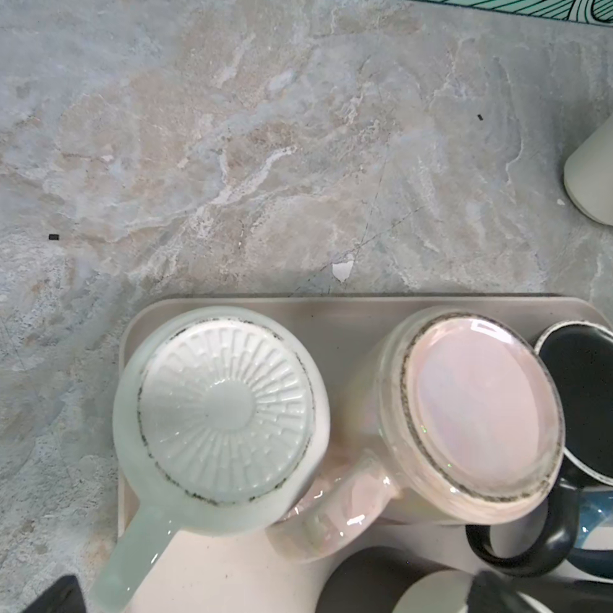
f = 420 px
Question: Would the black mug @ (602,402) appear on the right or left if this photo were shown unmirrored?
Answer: right

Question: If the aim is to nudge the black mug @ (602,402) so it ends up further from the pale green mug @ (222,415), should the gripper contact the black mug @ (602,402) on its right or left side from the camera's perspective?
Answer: left

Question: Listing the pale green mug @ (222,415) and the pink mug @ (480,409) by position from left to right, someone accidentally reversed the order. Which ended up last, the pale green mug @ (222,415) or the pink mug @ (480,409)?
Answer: the pale green mug

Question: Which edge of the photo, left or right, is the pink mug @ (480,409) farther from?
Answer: left

